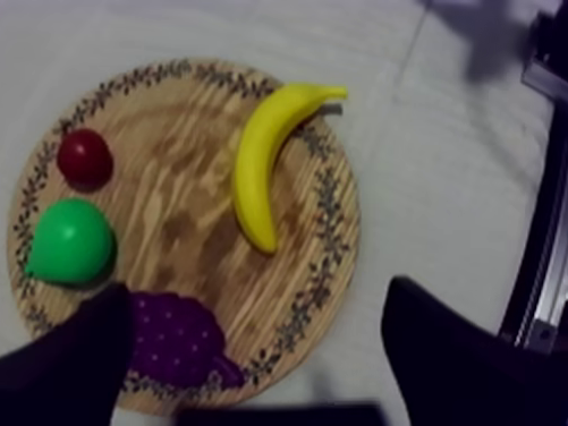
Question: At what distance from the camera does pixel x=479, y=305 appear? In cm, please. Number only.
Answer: 34

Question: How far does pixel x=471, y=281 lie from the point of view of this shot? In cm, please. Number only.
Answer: 35

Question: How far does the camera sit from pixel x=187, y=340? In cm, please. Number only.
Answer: 30

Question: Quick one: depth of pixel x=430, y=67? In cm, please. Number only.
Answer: 41

